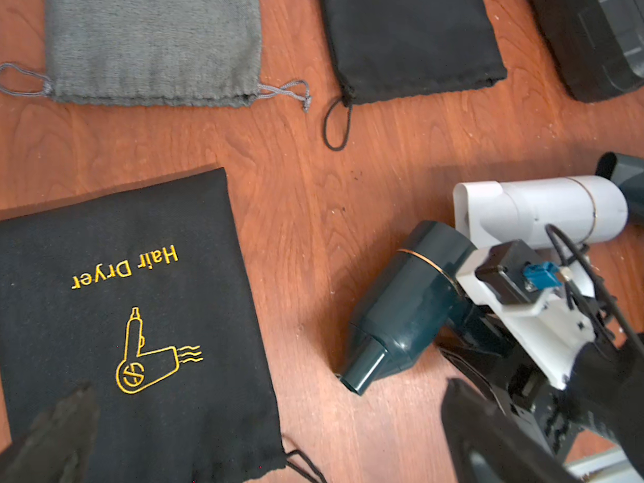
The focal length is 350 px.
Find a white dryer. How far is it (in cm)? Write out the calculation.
Pixel: (549, 212)
Opposite edges: (455, 218), (627, 208)
Apparent span = sqrt((627 - 455)^2 + (218 - 208)^2) = 172 px
True span: about 16.6 cm
Distance from the camera = focal length * true span / apparent span = 350 * 16.6 / 172 = 33.8 cm
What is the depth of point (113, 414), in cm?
28.7
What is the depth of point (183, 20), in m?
0.343
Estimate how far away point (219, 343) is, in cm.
30.7
